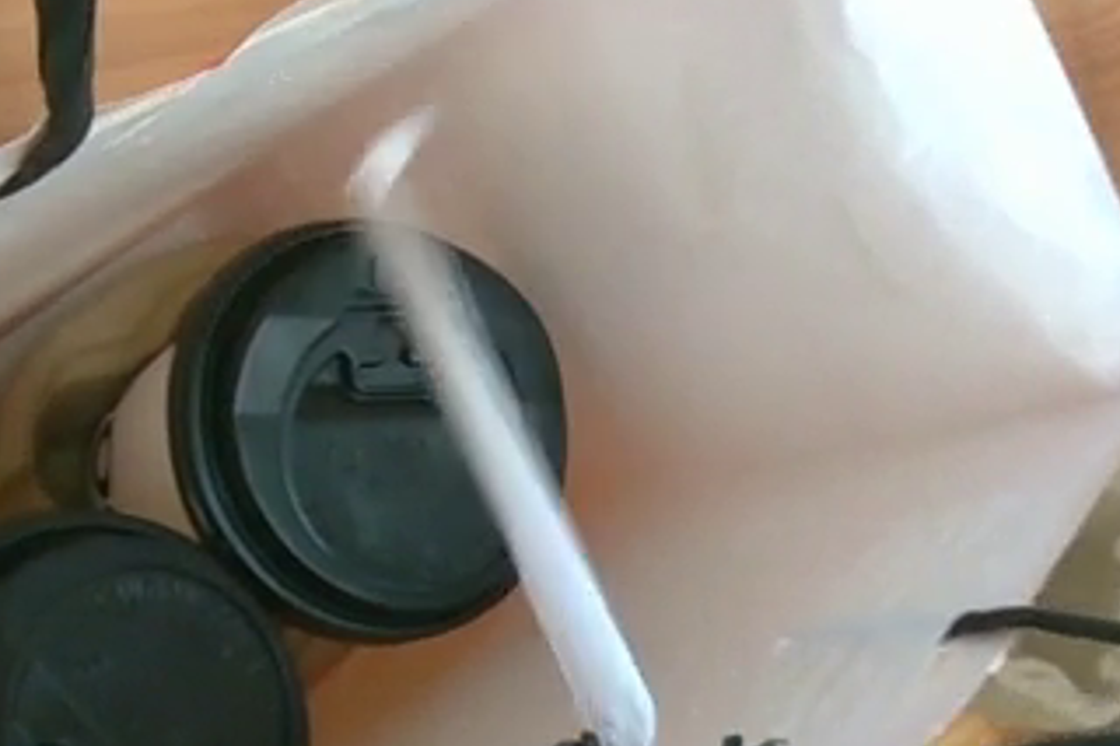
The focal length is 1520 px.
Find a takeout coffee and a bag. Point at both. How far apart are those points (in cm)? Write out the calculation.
Takeout coffee: pixel (278, 443), depth ≈ 29.3 cm
Bag: pixel (761, 152), depth ≈ 26.9 cm
Gap across the image ≈ 10.5 cm
Depth gap = 29.3 - 26.9 = 2.4 cm
Straight-line distance = √(gap across the image² + depth gap²) = √(10.5² + 2.4²) = 10.8 cm
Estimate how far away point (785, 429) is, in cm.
30.7
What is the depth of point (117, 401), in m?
0.32
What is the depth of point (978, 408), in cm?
27.2
